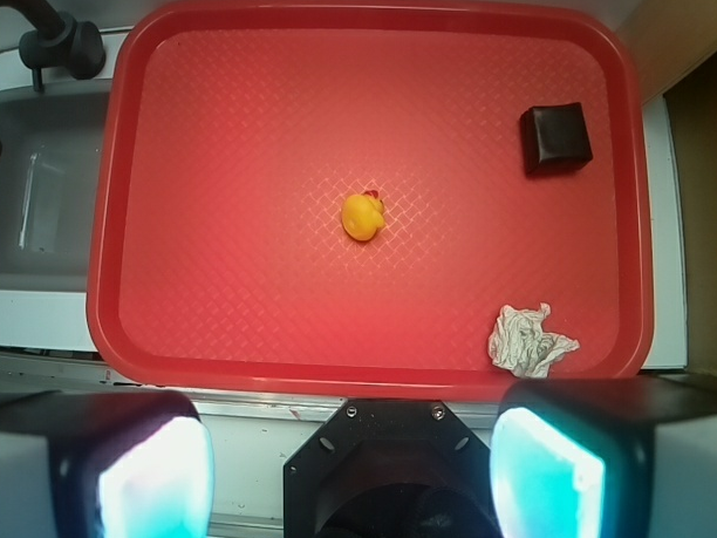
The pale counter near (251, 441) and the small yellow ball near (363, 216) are 18.8 cm apart.
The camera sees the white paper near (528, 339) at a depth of 26.6 cm.
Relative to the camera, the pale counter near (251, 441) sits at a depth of 28.2 cm.
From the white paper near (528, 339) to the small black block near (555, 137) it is 15.0 cm.
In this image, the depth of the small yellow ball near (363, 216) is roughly 27.8 cm.
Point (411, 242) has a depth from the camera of 29.4 cm.
